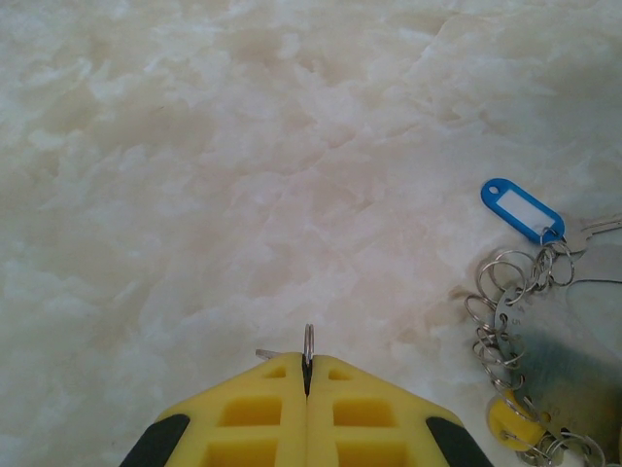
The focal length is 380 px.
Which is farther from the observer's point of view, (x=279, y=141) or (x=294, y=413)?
(x=279, y=141)

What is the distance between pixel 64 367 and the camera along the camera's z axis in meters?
0.189

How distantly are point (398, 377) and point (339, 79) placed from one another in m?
0.190

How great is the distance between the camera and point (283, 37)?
0.274m

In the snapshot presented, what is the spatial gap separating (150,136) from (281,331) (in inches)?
5.88

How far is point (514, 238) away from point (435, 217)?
0.044m

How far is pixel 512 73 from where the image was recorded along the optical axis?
25.8 cm

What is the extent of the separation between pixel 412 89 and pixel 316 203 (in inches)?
4.21

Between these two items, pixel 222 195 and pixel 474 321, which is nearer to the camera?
pixel 474 321

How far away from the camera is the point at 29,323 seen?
0.198 metres

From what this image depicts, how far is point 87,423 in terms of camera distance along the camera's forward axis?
0.178 meters

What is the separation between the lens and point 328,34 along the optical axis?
27.5cm

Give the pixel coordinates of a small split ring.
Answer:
(308, 339)

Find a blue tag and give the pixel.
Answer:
(522, 208)

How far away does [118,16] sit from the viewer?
28.7 centimetres

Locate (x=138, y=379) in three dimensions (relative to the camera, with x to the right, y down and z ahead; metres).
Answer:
(-0.081, 0.070, 0.186)

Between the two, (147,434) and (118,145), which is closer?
(147,434)

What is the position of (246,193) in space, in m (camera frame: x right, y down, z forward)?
(-0.034, -0.026, 0.225)

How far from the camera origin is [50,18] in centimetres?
28.7
